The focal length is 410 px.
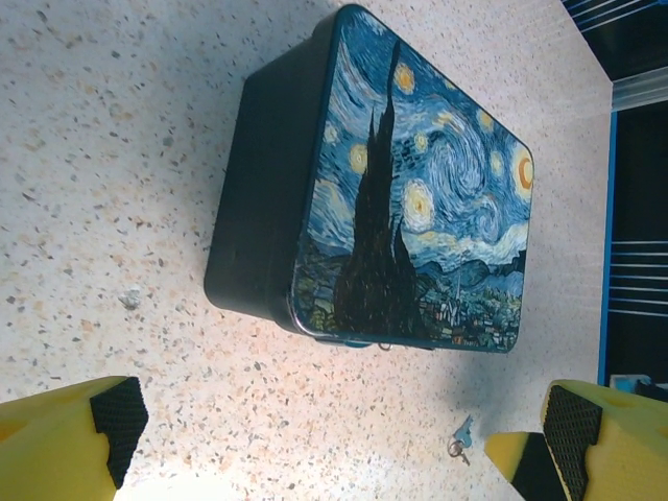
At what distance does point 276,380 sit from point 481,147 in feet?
0.546

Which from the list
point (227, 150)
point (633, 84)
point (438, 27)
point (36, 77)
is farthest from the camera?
point (633, 84)

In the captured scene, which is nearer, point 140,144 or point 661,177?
point 140,144

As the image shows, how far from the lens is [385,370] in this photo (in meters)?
0.277

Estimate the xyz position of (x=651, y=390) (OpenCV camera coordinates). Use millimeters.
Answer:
(224, 99, 283)

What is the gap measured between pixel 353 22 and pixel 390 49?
22mm

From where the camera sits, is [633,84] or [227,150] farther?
[633,84]

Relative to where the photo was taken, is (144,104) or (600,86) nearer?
(144,104)

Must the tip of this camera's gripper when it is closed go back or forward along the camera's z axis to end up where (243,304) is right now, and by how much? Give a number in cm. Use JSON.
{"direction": "forward", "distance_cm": 6.9}

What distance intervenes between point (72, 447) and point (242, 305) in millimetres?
93

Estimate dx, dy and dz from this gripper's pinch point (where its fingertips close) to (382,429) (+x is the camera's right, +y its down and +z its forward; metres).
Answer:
(0.032, 0.088, 0.181)

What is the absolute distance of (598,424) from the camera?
0.074m

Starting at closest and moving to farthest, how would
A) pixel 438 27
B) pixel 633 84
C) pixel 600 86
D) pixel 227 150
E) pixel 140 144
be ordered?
pixel 140 144 < pixel 227 150 < pixel 438 27 < pixel 600 86 < pixel 633 84

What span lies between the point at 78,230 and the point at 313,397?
150 mm

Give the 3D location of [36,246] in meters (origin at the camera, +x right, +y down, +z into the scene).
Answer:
(-0.111, -0.001, 0.149)

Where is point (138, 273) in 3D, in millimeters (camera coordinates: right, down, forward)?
(-83, 10, 173)

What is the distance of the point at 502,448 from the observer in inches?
11.07

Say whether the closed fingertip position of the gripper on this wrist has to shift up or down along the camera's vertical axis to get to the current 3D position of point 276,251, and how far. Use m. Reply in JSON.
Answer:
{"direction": "up", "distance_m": 0.034}

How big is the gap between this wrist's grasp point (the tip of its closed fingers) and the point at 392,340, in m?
0.079

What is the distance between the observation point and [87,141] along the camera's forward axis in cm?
16.0

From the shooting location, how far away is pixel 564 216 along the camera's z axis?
49.9 centimetres

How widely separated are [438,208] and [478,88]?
0.228 metres

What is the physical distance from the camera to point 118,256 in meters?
0.168

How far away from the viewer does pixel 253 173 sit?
175 millimetres

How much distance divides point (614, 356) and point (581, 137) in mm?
344

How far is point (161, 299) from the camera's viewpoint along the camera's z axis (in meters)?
0.179

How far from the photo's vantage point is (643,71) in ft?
2.105
